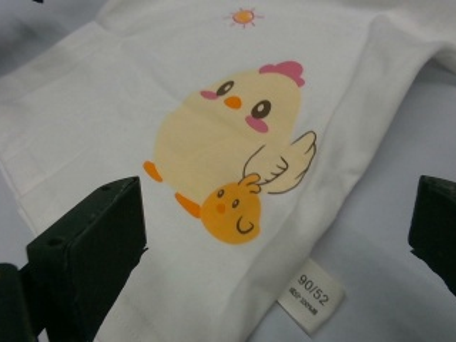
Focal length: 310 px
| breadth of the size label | 0.7 inches. |
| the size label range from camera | 4.6 inches. |
